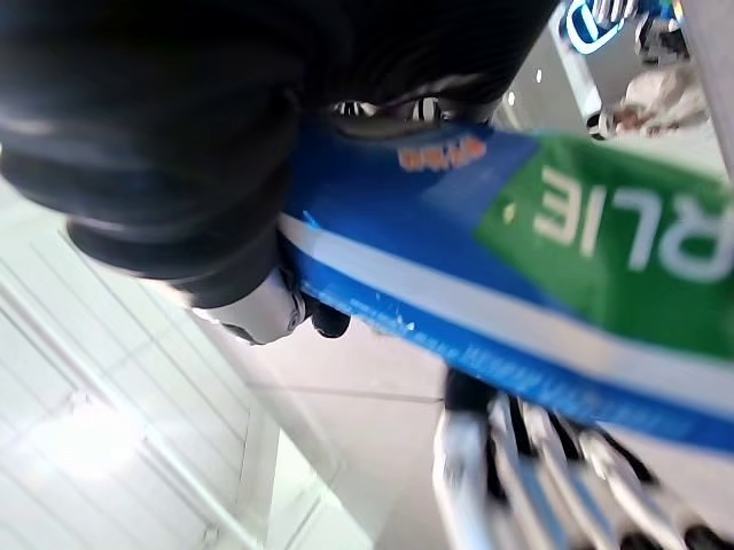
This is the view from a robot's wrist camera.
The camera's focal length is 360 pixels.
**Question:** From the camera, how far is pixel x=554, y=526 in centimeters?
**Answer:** It's roughly 15.5 centimeters from the lens.

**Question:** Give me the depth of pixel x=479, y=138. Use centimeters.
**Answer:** Pixel x=479, y=138 sits about 9.4 centimeters away.

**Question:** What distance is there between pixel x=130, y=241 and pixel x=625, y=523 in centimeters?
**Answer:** About 22.1 centimeters apart.

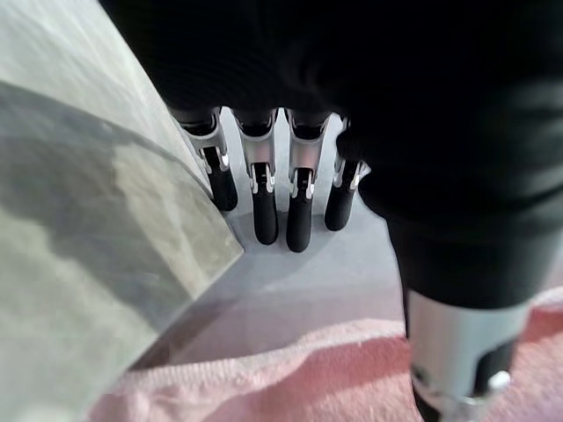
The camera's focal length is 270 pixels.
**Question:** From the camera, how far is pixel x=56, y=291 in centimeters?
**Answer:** It's roughly 9.9 centimeters from the lens.

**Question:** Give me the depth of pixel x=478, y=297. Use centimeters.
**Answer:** Pixel x=478, y=297 sits about 6.2 centimeters away.

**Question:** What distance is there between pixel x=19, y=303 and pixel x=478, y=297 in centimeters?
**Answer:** About 13.4 centimeters apart.

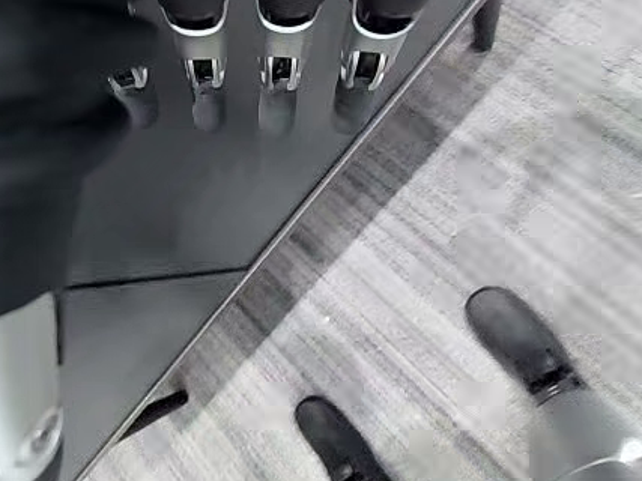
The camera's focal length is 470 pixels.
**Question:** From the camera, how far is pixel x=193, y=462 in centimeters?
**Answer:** It's roughly 71.1 centimeters from the lens.

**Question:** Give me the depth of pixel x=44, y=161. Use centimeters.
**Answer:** Pixel x=44, y=161 sits about 4.9 centimeters away.

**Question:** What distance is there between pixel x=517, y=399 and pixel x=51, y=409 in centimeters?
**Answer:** About 60.9 centimeters apart.

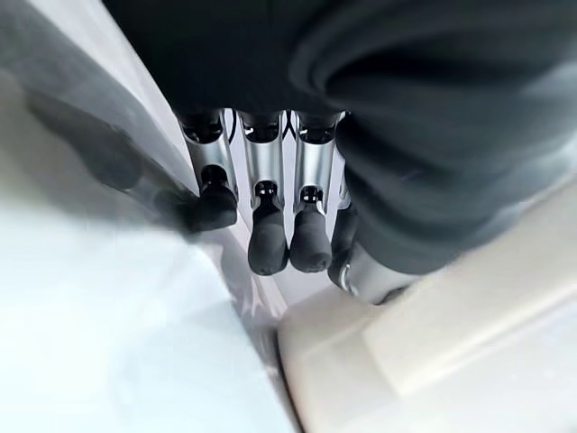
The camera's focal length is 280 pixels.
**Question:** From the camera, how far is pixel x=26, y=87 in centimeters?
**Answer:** It's roughly 6.9 centimeters from the lens.

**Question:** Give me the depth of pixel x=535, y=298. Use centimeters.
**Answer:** Pixel x=535, y=298 sits about 9.9 centimeters away.

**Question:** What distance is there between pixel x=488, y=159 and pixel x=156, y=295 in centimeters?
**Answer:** About 8.3 centimeters apart.

